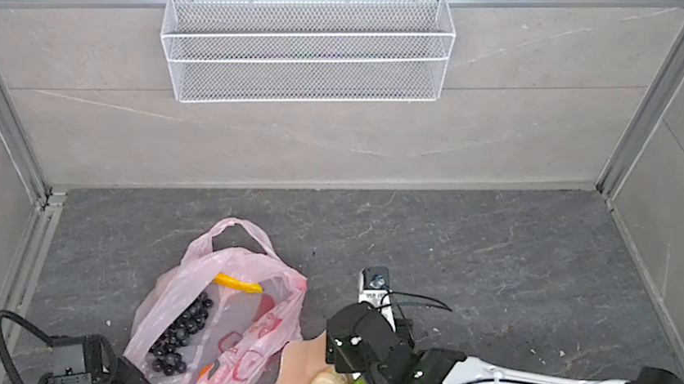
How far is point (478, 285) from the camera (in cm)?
108.4
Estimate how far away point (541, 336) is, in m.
1.016
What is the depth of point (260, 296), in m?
1.057
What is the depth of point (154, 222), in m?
1.177
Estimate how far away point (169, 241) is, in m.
1.149
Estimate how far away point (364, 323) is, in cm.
65.2
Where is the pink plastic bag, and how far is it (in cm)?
(216, 318), 103.6 cm
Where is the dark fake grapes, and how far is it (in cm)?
(168, 352), 96.1 cm
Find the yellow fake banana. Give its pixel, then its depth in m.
(256, 287), 1.048 m
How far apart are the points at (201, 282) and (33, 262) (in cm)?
40.0
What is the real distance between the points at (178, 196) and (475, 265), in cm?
60.2
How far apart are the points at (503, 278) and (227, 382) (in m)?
0.544
